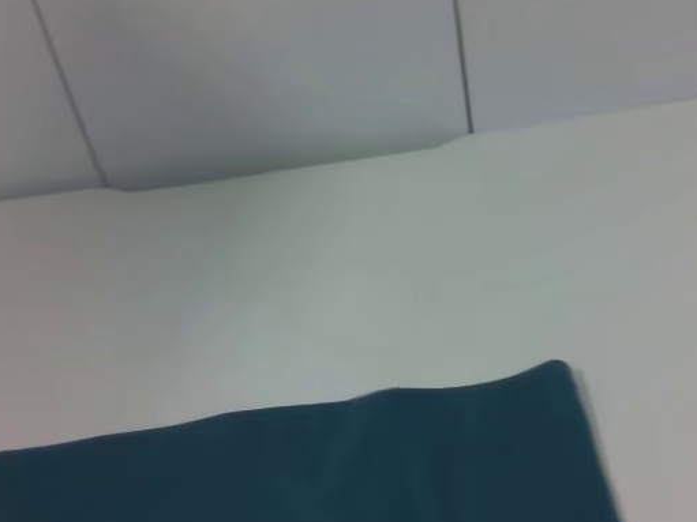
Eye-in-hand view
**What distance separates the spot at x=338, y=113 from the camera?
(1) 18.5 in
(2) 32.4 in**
(2)

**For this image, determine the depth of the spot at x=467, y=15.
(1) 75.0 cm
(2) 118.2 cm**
(1)

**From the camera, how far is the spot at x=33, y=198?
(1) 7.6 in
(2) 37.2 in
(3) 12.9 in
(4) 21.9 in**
(2)

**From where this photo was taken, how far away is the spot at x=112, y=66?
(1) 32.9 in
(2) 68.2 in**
(1)

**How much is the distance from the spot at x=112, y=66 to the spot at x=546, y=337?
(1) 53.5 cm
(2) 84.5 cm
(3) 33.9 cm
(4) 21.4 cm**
(1)

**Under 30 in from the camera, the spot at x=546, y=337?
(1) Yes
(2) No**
(1)

